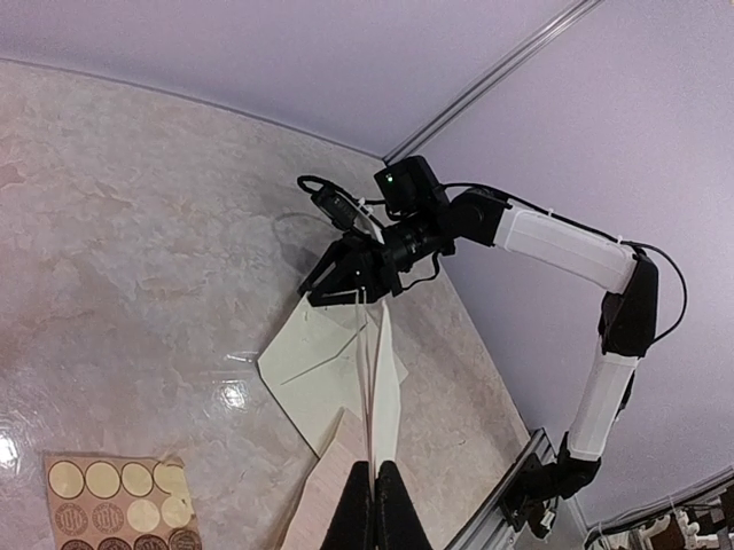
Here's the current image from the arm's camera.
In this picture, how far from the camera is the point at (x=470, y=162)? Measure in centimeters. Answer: 89.4
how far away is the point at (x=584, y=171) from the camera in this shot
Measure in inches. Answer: 29.1
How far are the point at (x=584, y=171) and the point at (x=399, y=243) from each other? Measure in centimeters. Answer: 50.8
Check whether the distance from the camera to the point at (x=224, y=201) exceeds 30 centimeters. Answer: yes
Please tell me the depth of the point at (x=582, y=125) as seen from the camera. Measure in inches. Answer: 28.9
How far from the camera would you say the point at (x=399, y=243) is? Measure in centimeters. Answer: 49.5
